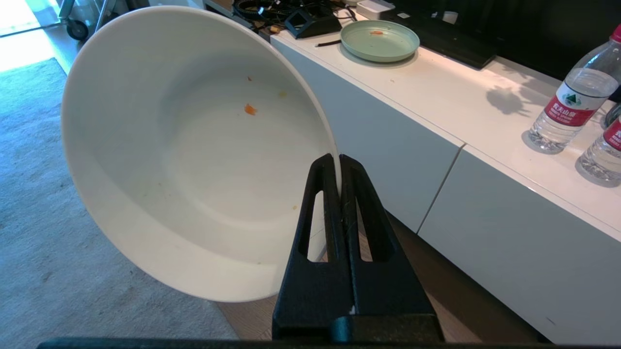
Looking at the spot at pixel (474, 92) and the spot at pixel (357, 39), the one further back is the spot at pixel (357, 39).
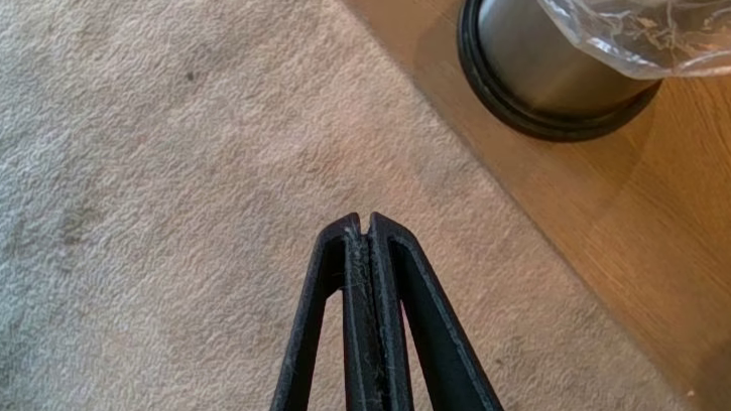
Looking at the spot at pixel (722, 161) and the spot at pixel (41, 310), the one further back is the spot at pixel (722, 161).
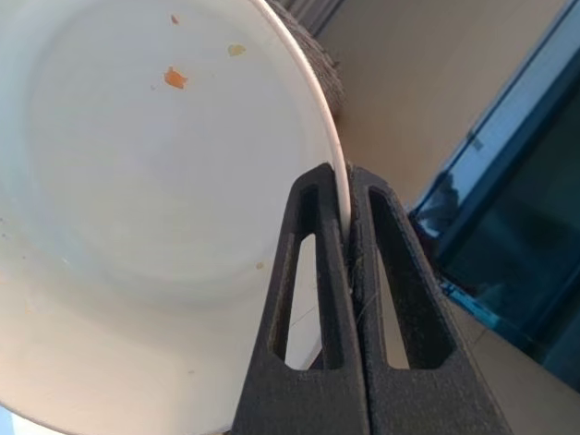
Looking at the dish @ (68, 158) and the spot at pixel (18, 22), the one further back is the dish @ (68, 158).
